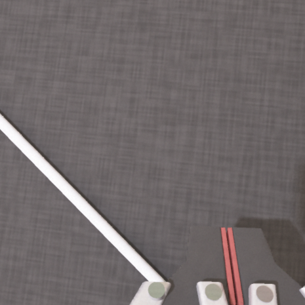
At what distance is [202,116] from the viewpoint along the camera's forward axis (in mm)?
157

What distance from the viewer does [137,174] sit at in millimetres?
158

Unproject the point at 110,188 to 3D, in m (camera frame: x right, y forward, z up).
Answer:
(-0.020, 0.159, -0.017)

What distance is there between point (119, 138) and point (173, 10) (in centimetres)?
7.1

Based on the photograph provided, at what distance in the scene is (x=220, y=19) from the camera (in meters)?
0.162

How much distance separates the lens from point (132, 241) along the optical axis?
6.08 inches

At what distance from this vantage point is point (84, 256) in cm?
15.6

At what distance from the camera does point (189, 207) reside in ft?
0.503

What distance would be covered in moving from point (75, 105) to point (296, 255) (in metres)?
0.127

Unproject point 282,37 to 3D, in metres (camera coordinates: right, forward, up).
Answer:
(0.063, 0.157, 0.056)

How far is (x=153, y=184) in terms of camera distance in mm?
156

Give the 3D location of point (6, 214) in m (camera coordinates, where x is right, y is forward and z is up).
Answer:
(-0.072, 0.163, -0.031)

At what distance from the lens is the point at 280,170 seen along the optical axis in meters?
0.151

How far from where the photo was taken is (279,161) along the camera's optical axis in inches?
5.95
